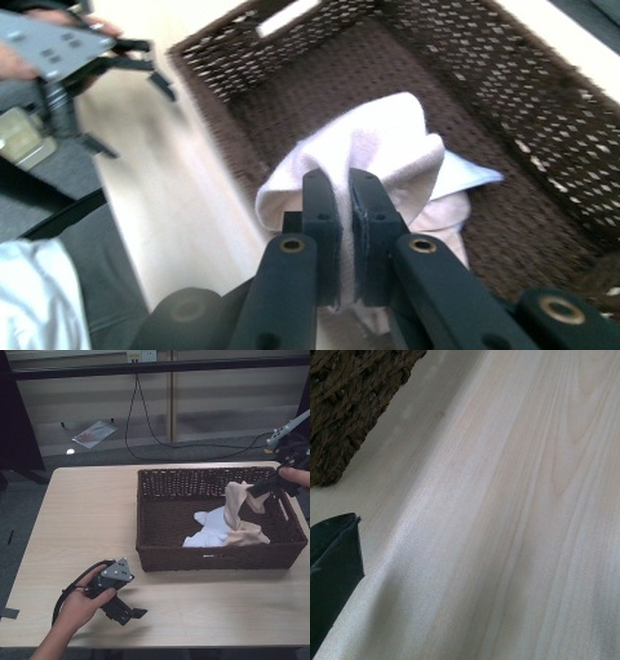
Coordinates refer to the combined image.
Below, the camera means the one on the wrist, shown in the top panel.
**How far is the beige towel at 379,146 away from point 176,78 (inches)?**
Roughly 15.4 in

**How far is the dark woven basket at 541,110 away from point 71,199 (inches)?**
Roughly 30.3 in

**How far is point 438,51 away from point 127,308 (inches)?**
Roughly 20.4 in

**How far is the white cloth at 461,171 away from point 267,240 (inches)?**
Roughly 8.3 in

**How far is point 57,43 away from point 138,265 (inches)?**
Roughly 9.4 in

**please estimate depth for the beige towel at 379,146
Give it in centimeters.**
Roughly 13.9 cm

